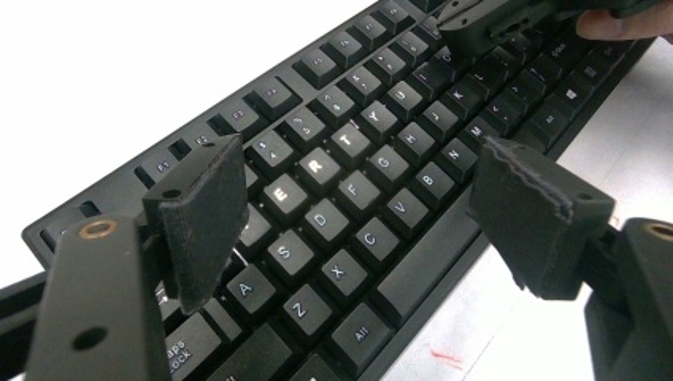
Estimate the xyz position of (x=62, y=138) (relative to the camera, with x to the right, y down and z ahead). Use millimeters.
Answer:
(-127, -24, 158)

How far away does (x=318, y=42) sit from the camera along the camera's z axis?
175 mm

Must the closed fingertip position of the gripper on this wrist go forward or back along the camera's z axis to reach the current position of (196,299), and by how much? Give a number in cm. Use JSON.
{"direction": "back", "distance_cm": 2.6}

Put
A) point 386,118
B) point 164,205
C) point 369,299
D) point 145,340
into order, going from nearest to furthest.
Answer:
point 145,340 < point 164,205 < point 369,299 < point 386,118

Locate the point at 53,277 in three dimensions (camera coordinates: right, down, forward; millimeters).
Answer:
(-49, 15, 60)

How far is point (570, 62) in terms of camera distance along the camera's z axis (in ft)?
0.623

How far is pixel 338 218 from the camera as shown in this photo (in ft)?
0.448

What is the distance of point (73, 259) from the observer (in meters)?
0.064

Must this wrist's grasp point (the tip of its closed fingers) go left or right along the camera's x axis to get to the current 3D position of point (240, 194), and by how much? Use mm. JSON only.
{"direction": "left", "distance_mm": 35}

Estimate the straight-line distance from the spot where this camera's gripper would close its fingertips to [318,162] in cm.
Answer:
4.0

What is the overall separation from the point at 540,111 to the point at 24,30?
0.270 meters

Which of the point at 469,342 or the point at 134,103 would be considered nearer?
the point at 469,342

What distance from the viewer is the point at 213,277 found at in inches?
3.50

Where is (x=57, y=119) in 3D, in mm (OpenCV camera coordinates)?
(-132, -34, 161)

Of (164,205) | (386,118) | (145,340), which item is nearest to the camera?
(145,340)

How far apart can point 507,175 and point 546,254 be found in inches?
0.90

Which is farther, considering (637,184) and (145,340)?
(637,184)

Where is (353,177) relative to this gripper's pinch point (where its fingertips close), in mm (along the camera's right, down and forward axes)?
(2, -1, 36)

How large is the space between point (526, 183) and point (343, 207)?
73mm

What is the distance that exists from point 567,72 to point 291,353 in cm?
20.3

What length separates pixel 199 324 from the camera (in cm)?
11.6

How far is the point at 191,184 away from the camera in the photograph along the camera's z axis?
7.9 cm

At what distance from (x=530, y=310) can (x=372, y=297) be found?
0.250 ft

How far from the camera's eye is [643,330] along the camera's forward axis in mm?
54

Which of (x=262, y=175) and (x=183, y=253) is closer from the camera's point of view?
(x=183, y=253)

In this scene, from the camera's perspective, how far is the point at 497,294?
0.152 metres

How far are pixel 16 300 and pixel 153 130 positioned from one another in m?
0.115
